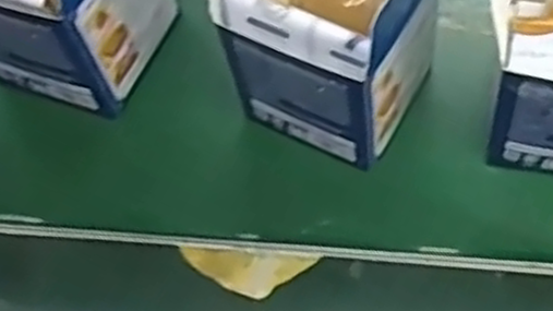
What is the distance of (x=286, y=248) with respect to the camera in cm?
43.6

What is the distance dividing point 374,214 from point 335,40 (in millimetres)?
185

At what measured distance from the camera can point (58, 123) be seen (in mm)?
569

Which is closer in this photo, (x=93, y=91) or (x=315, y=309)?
(x=315, y=309)

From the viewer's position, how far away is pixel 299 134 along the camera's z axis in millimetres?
456

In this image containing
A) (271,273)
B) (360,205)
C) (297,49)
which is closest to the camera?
(297,49)

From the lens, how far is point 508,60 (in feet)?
1.247

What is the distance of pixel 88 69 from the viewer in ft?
1.467

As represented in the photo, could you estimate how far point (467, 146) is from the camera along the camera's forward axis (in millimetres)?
505

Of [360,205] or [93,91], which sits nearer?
[93,91]

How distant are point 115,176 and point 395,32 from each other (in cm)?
29.6

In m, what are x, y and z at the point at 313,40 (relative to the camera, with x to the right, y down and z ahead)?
(0.017, -0.053, 0.378)

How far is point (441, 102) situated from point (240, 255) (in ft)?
0.512

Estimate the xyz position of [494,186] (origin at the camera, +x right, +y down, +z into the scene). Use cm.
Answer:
(13.8, 2.0, 50.6)

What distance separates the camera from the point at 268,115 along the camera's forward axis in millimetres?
457

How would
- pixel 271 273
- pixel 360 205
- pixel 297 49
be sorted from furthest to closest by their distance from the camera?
pixel 360 205 → pixel 271 273 → pixel 297 49

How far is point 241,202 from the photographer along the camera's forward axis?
1.981 ft

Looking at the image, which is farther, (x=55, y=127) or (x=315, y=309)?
(x=55, y=127)

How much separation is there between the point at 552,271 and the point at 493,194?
4.08 inches

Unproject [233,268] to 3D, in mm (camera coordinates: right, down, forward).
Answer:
(-20, 58, 432)

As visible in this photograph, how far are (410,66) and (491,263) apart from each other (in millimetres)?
111

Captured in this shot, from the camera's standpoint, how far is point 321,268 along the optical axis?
0.424 m

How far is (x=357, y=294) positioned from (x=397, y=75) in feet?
0.367
